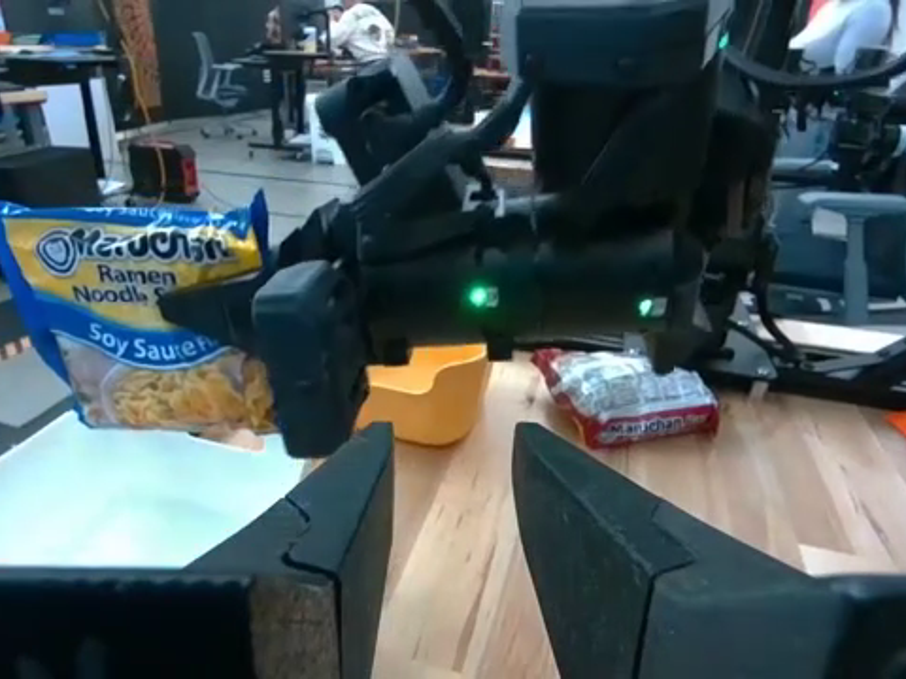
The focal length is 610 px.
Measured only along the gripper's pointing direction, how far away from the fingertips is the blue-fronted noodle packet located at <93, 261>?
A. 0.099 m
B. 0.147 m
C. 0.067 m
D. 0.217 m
B
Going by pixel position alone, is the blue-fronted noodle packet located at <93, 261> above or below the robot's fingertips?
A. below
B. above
B
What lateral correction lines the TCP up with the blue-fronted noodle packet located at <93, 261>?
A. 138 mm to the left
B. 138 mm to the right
A
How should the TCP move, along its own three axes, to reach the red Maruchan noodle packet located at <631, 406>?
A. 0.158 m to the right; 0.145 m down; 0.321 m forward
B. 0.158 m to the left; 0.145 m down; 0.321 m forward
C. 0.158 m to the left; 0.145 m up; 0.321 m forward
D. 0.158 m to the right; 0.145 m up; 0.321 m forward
A
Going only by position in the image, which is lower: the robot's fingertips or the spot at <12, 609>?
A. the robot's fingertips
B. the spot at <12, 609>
B
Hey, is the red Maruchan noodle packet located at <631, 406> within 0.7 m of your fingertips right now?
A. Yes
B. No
A
